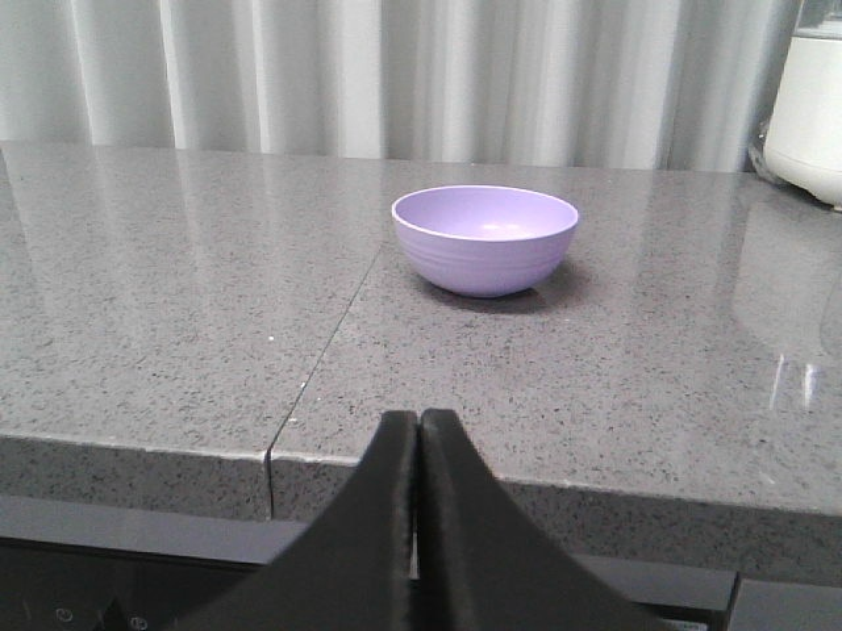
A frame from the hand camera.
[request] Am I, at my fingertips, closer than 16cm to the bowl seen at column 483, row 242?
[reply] no
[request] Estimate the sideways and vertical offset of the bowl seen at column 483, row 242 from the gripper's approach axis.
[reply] right by 4.4cm, down by 4.5cm
